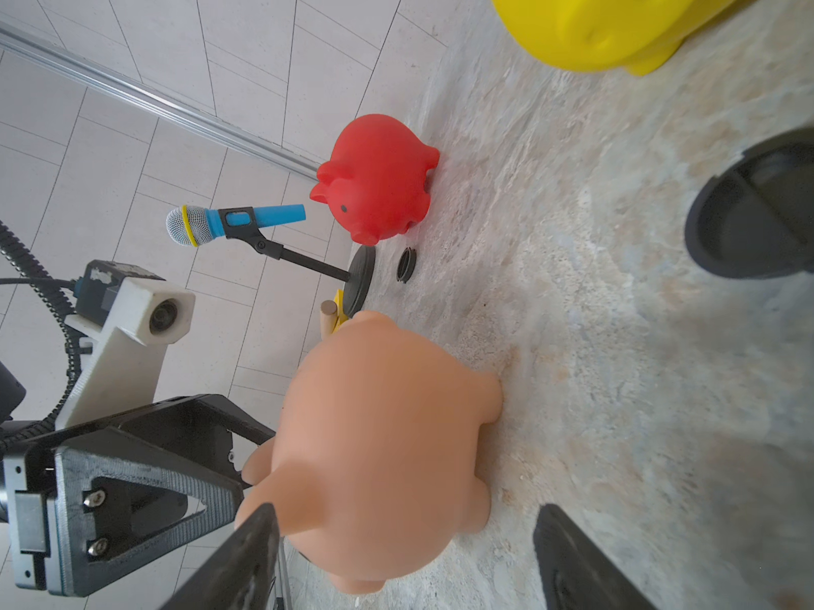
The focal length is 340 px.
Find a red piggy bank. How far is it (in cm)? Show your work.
Position in the image: (375, 170)
Endpoints: (343, 227), (413, 133)
Apparent span = √((413 - 343)² + (227 - 133)²) = 117 px
Real span ≈ 11.5 cm
Depth = focal length × real span / apparent span = 340 × 11.5 / 117 = 33.4 cm
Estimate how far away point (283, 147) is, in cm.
78.4
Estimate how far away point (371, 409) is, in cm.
14.3
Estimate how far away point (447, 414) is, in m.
0.154
